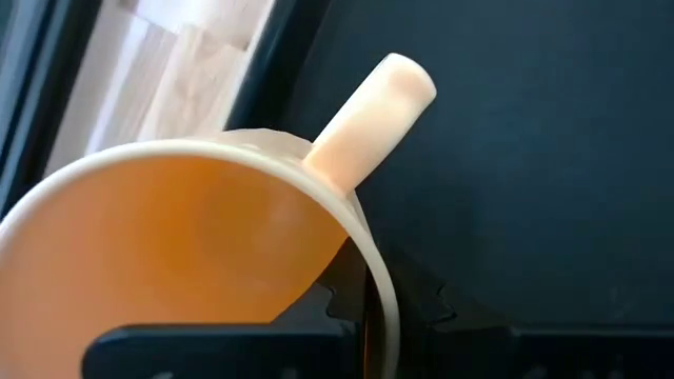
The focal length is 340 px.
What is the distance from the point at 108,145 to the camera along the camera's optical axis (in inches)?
9.22

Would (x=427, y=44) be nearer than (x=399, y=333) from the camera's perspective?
No

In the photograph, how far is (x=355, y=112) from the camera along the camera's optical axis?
0.100m

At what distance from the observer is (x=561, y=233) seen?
0.653 ft

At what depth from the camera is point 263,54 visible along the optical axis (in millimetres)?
199

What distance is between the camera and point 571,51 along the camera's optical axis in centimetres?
19.4

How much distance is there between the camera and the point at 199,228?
0.139 meters

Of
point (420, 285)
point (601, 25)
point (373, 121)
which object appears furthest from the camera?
point (601, 25)

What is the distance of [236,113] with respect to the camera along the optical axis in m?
0.203

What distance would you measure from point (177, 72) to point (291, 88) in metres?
0.081

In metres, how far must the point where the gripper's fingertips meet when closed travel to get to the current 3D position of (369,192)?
0.105

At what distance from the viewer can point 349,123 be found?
100 millimetres

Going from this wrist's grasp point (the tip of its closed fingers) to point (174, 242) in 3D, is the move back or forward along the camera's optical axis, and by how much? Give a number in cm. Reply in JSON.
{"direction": "forward", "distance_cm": 2.4}

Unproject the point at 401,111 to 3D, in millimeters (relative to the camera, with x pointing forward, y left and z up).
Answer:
(102, -18, 24)

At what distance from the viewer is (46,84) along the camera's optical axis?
22.7 cm

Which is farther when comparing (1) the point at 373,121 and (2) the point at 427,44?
(2) the point at 427,44

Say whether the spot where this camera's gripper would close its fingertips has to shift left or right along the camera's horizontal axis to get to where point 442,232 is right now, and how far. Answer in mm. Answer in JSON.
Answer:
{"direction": "right", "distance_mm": 52}

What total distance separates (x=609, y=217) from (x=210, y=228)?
21.7 centimetres

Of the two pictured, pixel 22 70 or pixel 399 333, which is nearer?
pixel 399 333

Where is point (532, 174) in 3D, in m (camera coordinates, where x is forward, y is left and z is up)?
(0.199, -0.113, 0.011)

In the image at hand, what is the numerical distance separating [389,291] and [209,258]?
0.300ft

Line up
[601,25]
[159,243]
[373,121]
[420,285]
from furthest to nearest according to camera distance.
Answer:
1. [601,25]
2. [159,243]
3. [373,121]
4. [420,285]

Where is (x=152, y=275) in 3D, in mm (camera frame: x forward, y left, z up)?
(127, 71, -31)

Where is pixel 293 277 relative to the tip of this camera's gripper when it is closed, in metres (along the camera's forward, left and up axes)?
(0.036, 0.030, -0.017)

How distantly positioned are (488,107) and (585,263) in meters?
0.108

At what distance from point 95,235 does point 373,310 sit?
91 millimetres
